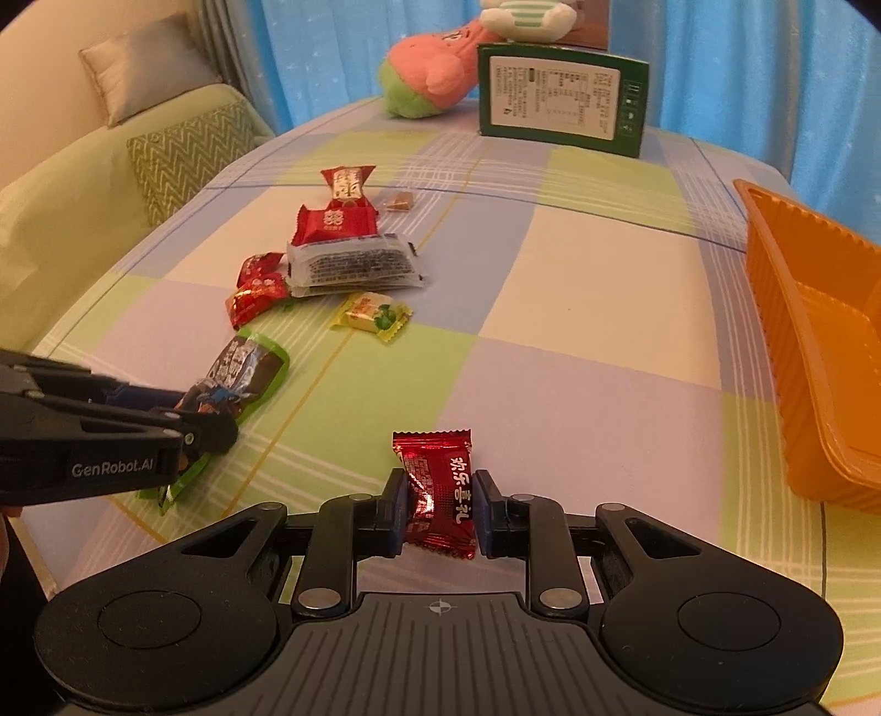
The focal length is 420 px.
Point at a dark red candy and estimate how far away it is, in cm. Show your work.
Position in the image: (440, 489)
Edges: (431, 432), (436, 551)
Span in the image = √((436 - 431)² + (551 - 432)²) = 119 px
Physical span ≈ 4.4 cm
Distance from the camera = focal length · physical span / span in the image = 420 · 4.4 / 119 = 15.5 cm
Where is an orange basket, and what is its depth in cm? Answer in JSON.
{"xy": [793, 330], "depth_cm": 15.0}
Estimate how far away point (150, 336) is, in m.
0.259
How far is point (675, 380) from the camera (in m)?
0.203
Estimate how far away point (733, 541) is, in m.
0.142
